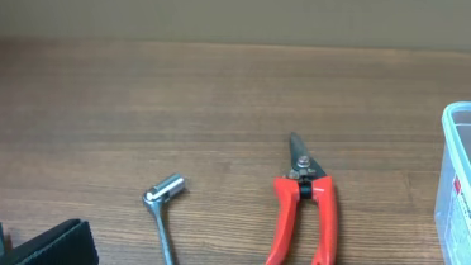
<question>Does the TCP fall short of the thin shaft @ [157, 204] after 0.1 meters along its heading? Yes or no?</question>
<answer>Yes.</answer>
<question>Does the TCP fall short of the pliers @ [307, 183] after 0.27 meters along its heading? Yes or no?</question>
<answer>No.</answer>
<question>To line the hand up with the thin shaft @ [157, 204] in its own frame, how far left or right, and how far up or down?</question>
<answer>Left: 0.107 meters, down: 0.152 meters.</answer>
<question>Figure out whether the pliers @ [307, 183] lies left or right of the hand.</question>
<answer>Right.</answer>
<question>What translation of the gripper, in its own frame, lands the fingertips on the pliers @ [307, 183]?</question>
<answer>Right: 0.013 meters, down: 0.148 meters, forward: 0.207 meters.</answer>
